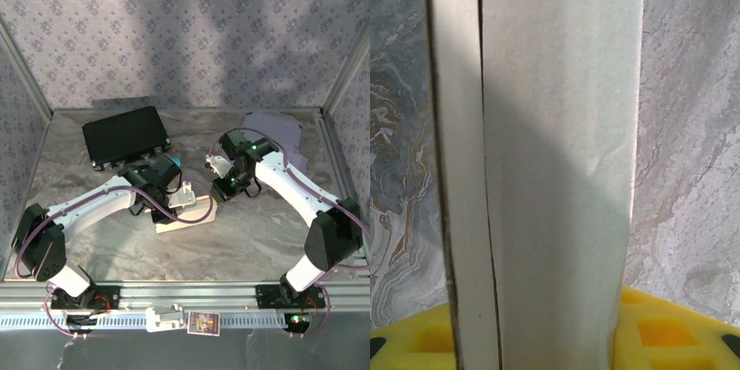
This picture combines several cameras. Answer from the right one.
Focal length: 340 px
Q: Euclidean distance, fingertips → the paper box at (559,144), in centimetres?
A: About 5.4 centimetres from the paper box at (559,144).
